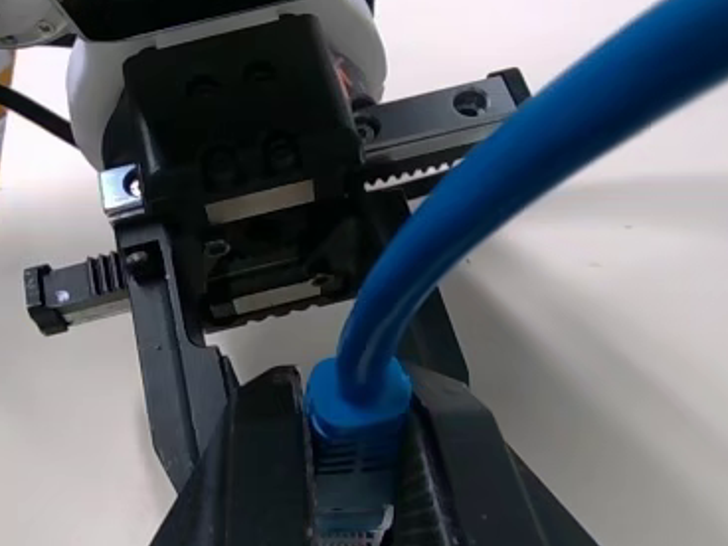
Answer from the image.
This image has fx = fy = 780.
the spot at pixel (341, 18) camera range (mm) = 152
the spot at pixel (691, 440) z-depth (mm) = 185
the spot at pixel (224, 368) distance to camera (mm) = 126
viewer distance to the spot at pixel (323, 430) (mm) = 80
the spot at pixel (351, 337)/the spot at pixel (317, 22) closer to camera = spot at pixel (351, 337)
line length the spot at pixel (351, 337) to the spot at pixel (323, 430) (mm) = 12
